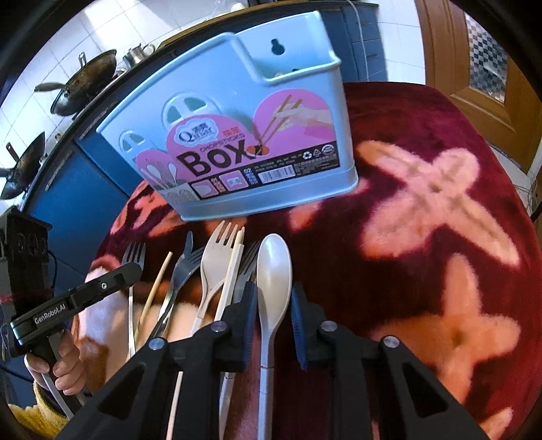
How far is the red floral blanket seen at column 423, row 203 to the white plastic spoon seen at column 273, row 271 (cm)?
approx 12.4cm

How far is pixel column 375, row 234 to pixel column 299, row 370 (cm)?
approx 9.9cm

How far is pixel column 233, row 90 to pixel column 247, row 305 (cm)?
approx 11.4cm

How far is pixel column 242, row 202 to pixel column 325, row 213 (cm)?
approx 7.1cm

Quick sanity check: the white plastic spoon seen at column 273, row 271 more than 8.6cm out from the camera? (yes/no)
yes

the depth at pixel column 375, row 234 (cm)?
Roughly 12.9cm.

